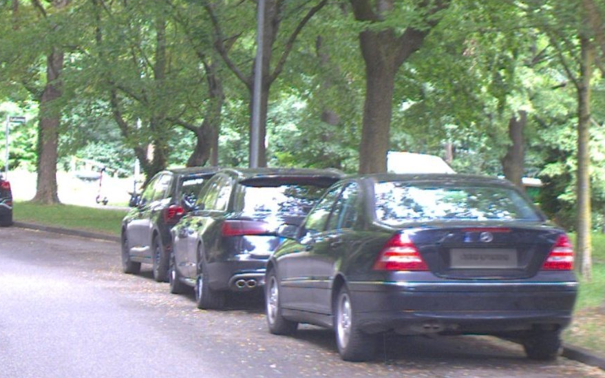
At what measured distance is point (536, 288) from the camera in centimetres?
1701

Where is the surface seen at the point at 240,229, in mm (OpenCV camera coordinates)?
(-611, 400, 23204)

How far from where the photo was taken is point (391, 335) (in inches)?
683

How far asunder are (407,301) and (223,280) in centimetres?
658

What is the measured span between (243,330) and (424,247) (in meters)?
4.65

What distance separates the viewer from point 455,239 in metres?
17.0

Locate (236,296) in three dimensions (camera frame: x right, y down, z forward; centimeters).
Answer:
(-66, 107, 2368)

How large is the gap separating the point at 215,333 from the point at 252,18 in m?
29.3

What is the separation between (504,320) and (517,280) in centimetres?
31

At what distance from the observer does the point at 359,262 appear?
1726 centimetres

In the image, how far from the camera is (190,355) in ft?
61.1

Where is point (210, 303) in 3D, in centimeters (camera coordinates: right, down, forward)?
(-99, 122, 2525)

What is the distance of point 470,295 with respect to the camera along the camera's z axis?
1691 cm

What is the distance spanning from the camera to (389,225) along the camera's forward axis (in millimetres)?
17514

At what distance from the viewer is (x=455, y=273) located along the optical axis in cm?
1695

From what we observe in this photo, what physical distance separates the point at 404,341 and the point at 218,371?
1.49 meters

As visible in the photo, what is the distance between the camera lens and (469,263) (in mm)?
16875
